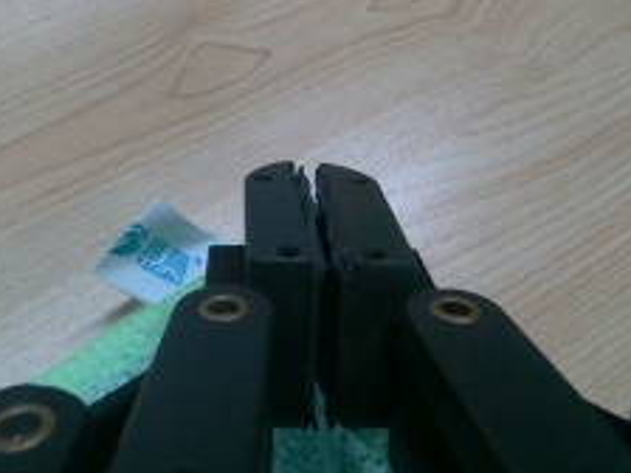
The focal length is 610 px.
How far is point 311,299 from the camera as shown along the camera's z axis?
0.285 feet

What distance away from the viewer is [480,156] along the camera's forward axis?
0.570 ft

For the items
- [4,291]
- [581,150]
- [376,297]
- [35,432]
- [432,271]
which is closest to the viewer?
[35,432]

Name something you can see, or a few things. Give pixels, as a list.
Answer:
- white label (153, 251)
- cloth (91, 375)

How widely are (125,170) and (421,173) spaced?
0.078 meters

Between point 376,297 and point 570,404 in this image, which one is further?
point 376,297

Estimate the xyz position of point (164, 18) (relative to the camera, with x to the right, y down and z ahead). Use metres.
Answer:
(-0.043, -0.062, 0.169)

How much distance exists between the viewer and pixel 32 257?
0.134 m

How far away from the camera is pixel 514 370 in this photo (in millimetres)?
69

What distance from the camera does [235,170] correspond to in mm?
155

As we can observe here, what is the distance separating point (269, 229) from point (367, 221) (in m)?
0.016

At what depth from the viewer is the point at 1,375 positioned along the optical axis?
12.3 centimetres

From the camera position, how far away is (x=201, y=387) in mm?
64

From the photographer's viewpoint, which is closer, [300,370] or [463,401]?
[463,401]

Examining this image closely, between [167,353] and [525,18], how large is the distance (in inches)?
6.97

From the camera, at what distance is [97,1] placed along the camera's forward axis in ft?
0.546

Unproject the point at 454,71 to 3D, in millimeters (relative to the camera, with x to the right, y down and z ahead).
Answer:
(41, -49, 185)
